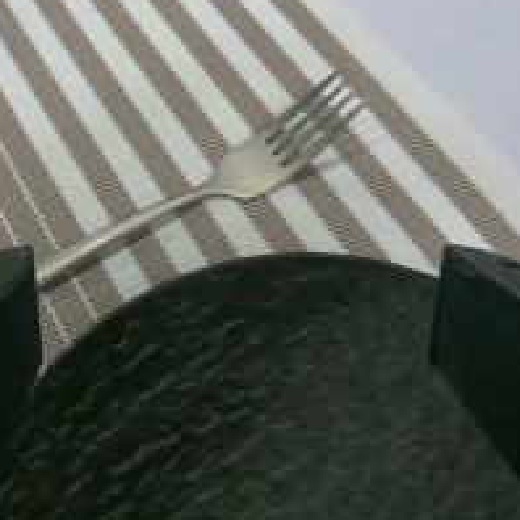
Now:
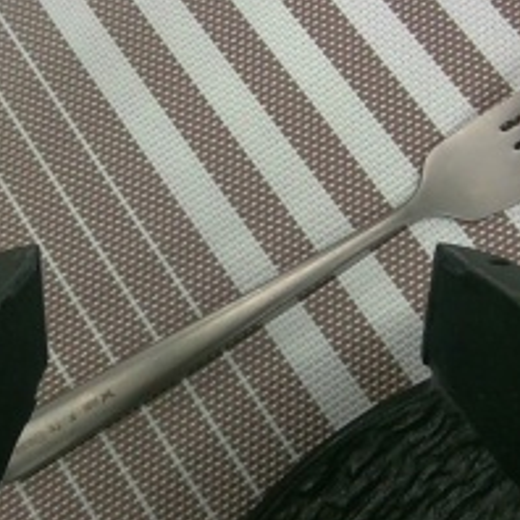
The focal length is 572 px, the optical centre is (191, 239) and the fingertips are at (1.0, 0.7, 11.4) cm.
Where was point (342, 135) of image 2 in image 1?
[167, 146]
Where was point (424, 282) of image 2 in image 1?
[211, 239]
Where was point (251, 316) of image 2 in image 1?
[93, 254]
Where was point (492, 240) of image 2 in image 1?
[258, 212]
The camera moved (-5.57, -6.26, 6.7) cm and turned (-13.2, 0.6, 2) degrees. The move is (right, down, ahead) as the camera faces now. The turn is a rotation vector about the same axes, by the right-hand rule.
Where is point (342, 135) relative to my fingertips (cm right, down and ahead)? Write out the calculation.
Match in image 1: (167, 146)
Lens distortion: small
Without the rotation = (167, 146) rotated by (13.2, -0.6, -2) degrees = (153, 4)
Disparity in x = 153 - 342 = -189 px
Pixels from centre = 153 - 191 = -38 px
Depth = (focal length * move right - pixels from centre * move ahead) / disparity = (572 * (-5.57) - (-38) * 6.7) / (-189) = (-3186.04 - (-254.6)) / (-189) = -2931.44 / (-189) = 15.5 cm
Right of the camera = (x - centre x) * depth / focal length = (342 - 191) * 15.5 / 572 = 4.1 cm
Down from the camera = (y - centre y) * depth / focal length = (135 - 239) * 15.5 / 572 = -2.8 cm
From the fingertips = (right, down, depth) - fingertips = (4.1, -2.8, 15.5) - (1.0, 0.7, 11.4) = (3.1, -3.5, 4.1) cm
Would the fingertips close on that exact spot? no
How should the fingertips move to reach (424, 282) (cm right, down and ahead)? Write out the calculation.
Match in image 1: (211, 239)
Lens distortion: small
Without the rotation = (211, 239) rotated by (13.2, -0.6, -2) degrees = (203, 104)
Disparity in x = 203 - 424 = -221 px
Pixels from centre = 203 - 191 = 12 px
Depth = (focal length * move right - pixels from centre * move ahead) / disparity = (572 * (-5.57) - 12 * 6.7) / (-221) = (-3186.04 - 80.4) / (-221) = -3266.44 / (-221) = 14.8 cm
Right of the camera = (x - centre x) * depth / focal length = (424 - 191) * 14.8 / 572 = 6.0 cm
Down from the camera = (y - centre y) * depth / focal length = (282 - 239) * 14.8 / 572 = 1.1 cm
From the fingertips = (right, down, depth) - fingertips = (6.0, 1.1, 14.8) - (1.0, 0.7, 11.4) = (5.0, 0.4, 3.4) cm
Would the fingertips close on that exact spot? no
